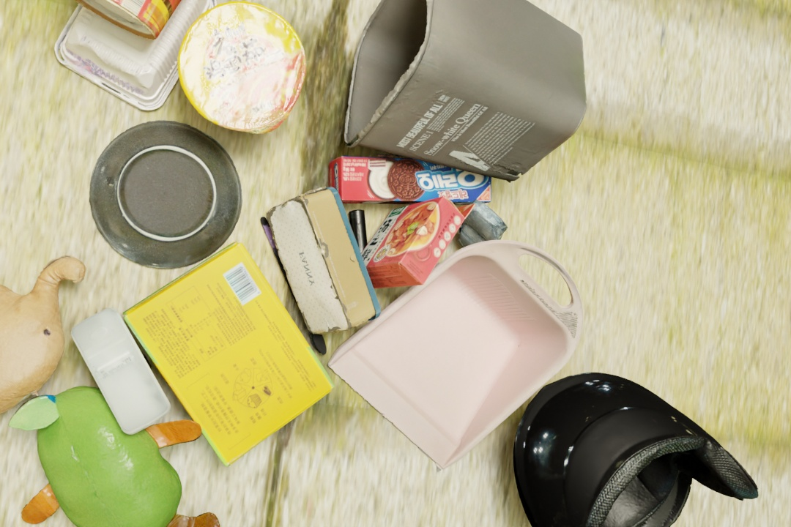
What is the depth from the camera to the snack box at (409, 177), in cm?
86.0
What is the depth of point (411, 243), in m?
0.792
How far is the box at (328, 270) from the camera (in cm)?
80.4
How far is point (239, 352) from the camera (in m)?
0.751
